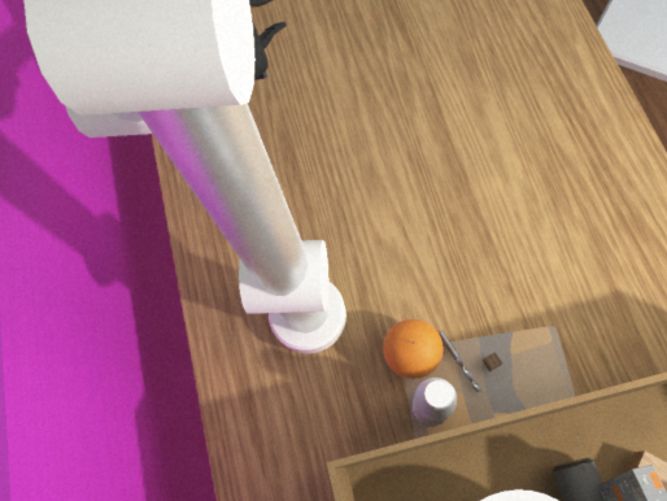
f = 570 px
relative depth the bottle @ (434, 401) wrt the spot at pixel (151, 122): 30.2 cm
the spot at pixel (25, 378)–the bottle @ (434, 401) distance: 45.8 cm
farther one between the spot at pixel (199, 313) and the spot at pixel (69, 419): The spot at pixel (199, 313)
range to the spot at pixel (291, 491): 78.3 cm
